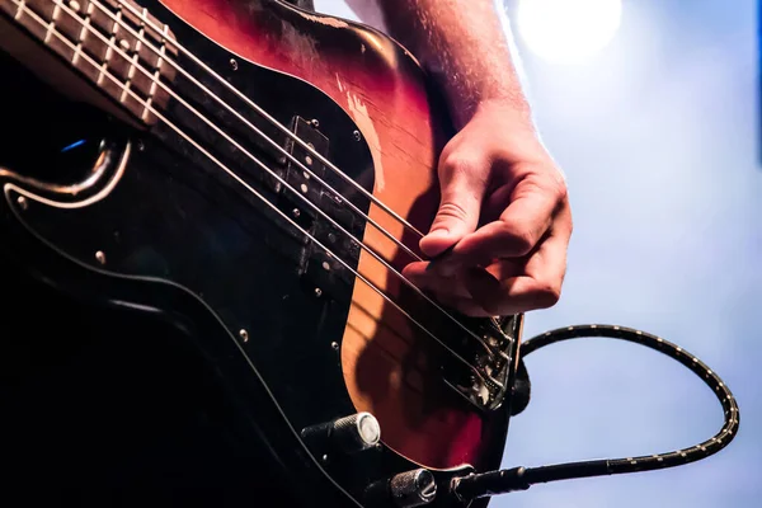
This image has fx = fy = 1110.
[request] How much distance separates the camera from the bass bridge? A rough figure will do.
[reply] 835 mm
